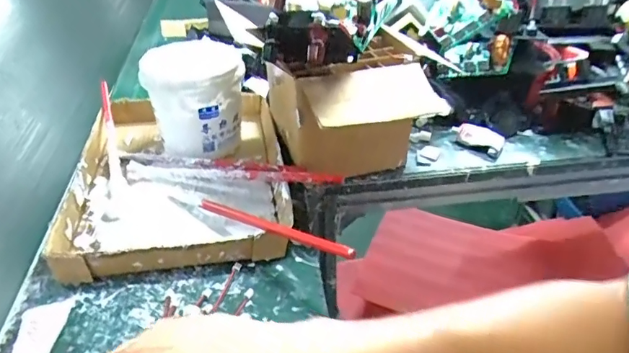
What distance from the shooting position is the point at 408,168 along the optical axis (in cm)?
60.4

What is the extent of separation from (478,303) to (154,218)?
0.364 meters

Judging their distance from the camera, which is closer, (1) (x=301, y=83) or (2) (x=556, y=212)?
(1) (x=301, y=83)

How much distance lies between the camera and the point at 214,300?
1.460ft

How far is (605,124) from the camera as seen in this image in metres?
0.634

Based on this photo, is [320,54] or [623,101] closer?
[320,54]

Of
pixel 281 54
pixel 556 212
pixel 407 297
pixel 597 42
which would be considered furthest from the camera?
pixel 556 212

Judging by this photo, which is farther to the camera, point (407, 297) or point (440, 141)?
point (407, 297)

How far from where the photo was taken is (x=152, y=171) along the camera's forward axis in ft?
1.922

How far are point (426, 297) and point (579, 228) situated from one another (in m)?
0.384

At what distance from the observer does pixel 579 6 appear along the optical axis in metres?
0.701

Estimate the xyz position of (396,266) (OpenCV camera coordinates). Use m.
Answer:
(0.179, 0.198, 1.052)

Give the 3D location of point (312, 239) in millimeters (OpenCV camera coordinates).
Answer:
(-2, 56, 425)

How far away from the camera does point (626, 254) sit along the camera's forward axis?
4.021 feet

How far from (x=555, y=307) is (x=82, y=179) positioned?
0.504 meters

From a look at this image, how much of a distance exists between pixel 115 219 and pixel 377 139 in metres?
0.299

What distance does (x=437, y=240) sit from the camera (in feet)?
3.440

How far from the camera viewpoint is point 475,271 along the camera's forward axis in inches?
41.68

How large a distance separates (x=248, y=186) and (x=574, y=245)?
0.828m

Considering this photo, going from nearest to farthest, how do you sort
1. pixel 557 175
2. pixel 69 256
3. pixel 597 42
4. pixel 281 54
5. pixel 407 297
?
1. pixel 69 256
2. pixel 281 54
3. pixel 557 175
4. pixel 597 42
5. pixel 407 297

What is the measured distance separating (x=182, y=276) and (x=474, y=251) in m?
0.758

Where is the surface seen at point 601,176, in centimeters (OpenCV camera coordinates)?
(37.8, 0.0, 63.3)

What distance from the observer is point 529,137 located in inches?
25.21
